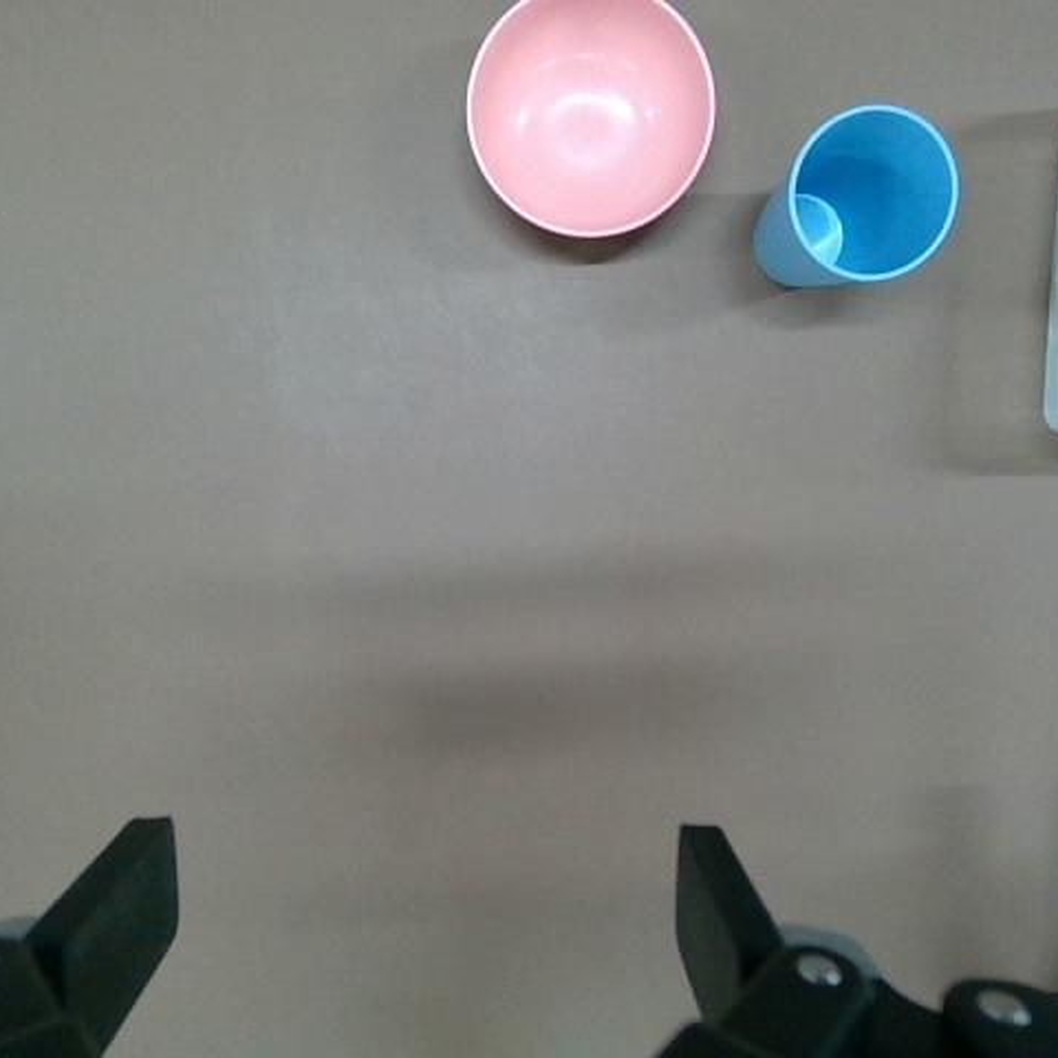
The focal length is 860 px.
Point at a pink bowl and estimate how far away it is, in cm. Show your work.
Location: (589, 98)
Opposite edges: (468, 119), (713, 119)
Apparent span = 713 − 468 = 245 px
Physical span ≈ 13.5 cm
Depth = focal length × physical span / apparent span = 860 × 13.5 / 245 = 47.4 cm
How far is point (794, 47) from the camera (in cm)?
50.7
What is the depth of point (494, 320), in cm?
52.8
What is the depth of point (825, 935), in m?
0.57
